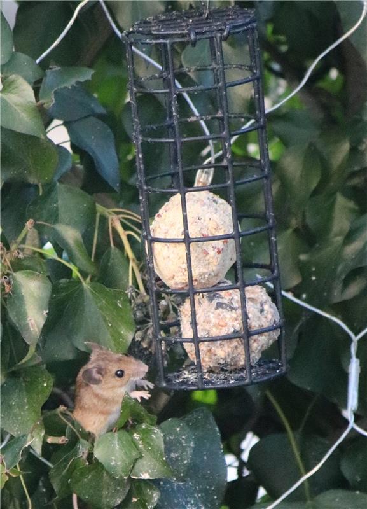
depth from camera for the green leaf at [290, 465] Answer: around 1008 mm
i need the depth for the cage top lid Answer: around 810 mm
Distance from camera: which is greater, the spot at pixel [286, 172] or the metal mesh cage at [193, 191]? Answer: the spot at pixel [286, 172]
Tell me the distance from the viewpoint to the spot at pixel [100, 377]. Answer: around 937 mm
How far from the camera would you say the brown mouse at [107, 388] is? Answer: around 951 mm
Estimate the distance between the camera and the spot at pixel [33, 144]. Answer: around 891 mm
